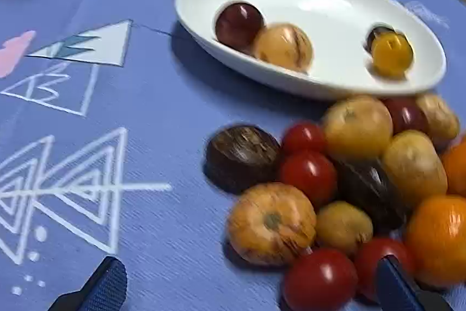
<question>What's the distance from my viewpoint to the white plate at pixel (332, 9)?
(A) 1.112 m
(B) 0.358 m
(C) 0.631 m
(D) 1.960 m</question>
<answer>B</answer>
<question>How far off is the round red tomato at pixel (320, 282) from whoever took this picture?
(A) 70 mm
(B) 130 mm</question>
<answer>B</answer>
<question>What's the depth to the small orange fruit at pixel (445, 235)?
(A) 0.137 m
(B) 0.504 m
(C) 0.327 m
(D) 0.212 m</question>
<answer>A</answer>
